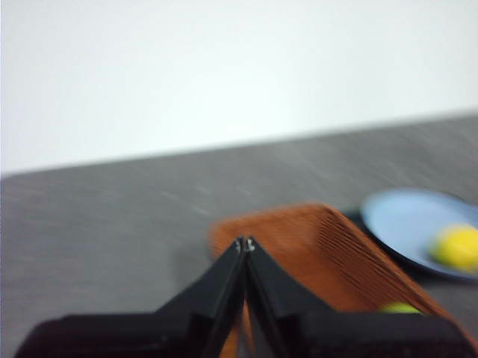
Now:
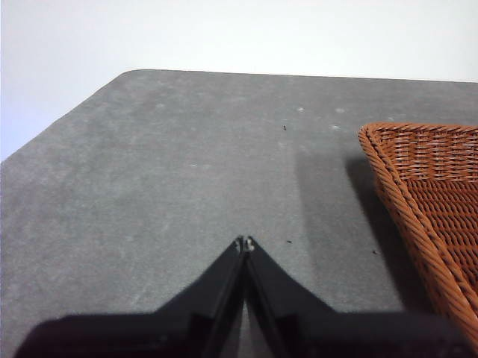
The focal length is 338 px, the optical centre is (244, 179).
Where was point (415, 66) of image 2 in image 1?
[258, 128]
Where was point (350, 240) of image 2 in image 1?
hidden
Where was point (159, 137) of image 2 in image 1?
[35, 264]
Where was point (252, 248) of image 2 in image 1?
on the gripper
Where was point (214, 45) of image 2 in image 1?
[77, 141]
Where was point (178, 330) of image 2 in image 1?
on the gripper
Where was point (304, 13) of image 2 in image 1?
[155, 102]
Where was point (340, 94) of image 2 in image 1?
[202, 168]
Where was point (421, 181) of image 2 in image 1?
hidden
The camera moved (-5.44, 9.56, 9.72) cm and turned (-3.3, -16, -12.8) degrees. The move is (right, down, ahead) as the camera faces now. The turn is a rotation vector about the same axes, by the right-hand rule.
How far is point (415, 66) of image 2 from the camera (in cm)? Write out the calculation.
In image 1: (258, 128)
Lens distortion: small
Corrected for the turn = (258, 128) rotated by (3.3, 16, 12.8) degrees = (370, 120)
Parallax in y = 120 - 66 = 54 px
Pixels from centre = 120 - 179 = -59 px
Depth = (focal length * move down - pixels from centre * move ahead) / parallax = (338 * 9.56 - (-59) * 9.72) / 54 = (3231.28 - (-573.48)) / 54 = 3804.76 / 54 = 70.5 cm
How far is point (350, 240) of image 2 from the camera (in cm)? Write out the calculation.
In image 1: hidden, so can't triangulate
Depth by eye ~ 30.4 cm
